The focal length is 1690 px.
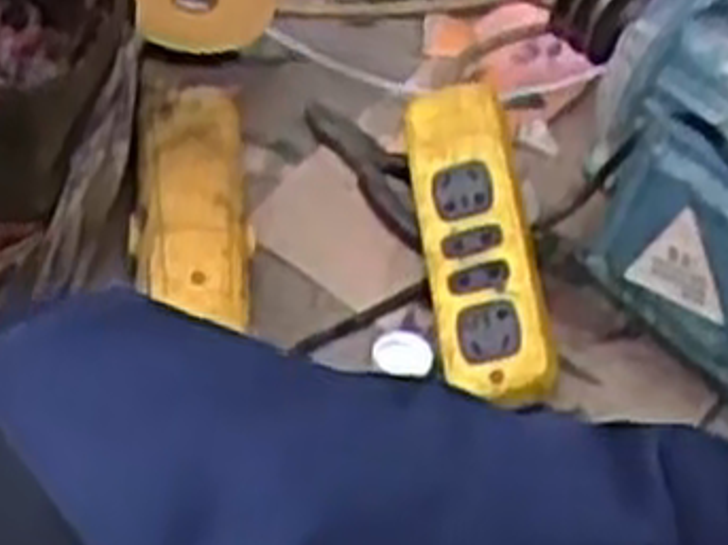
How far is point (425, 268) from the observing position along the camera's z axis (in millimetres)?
993

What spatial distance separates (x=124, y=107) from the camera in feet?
3.131

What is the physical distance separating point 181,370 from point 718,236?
43.7cm

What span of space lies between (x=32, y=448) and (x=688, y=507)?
0.642ft

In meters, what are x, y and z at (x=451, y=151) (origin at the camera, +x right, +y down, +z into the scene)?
(0.048, -0.069, 0.969)

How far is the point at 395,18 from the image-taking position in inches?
46.17

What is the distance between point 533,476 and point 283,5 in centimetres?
70.9

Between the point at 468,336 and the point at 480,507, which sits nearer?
the point at 480,507

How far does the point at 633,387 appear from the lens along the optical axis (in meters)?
0.969

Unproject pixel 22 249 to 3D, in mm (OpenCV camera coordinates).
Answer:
(-184, -12, 901)

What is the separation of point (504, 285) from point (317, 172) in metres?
0.172

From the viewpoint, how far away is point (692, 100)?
0.931m

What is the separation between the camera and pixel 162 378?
0.483m

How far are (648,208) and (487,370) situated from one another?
12.3 cm

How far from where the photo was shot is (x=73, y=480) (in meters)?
0.463

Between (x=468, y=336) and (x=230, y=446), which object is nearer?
(x=230, y=446)

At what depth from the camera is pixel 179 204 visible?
36.46 inches

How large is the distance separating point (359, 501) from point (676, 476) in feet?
0.380

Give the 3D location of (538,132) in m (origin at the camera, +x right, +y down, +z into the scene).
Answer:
(0.110, -0.090, 1.102)

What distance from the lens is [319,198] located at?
1.038 m
